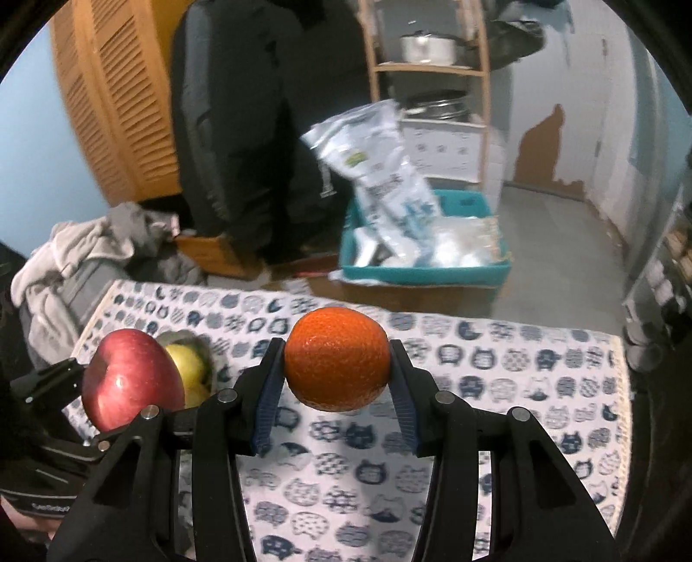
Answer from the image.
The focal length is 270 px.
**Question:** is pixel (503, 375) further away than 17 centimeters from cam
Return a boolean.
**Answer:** true

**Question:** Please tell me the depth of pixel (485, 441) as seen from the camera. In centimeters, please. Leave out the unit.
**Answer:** 6.0

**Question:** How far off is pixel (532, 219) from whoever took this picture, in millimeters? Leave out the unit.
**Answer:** 1045

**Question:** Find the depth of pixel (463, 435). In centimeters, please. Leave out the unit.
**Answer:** 5.7

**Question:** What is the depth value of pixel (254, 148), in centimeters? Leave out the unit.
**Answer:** 48.4

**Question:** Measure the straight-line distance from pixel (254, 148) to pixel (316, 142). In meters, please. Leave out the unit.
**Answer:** 0.137

